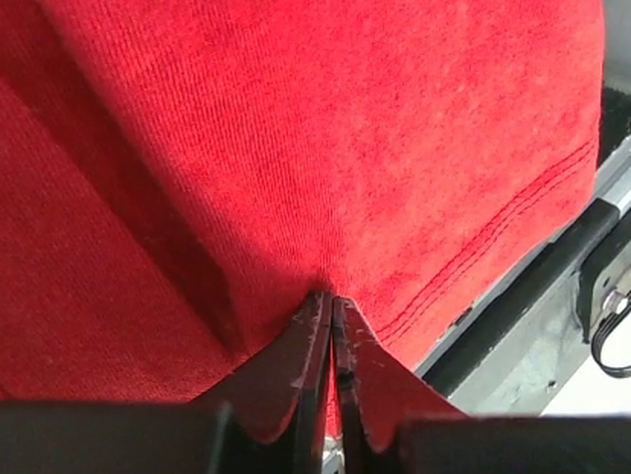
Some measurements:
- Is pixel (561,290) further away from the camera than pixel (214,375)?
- yep
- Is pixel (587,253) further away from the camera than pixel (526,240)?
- yep
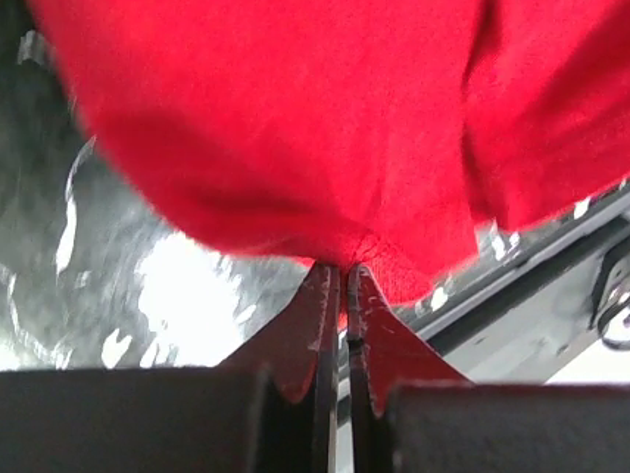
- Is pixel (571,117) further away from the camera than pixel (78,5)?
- yep
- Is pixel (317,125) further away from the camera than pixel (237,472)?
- yep
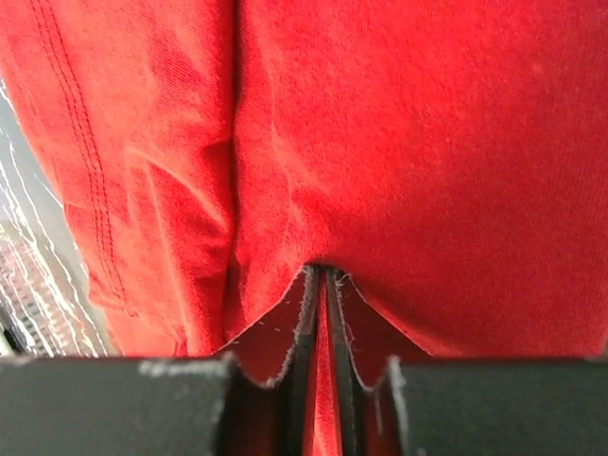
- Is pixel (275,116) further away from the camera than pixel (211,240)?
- nope
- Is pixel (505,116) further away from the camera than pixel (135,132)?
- nope
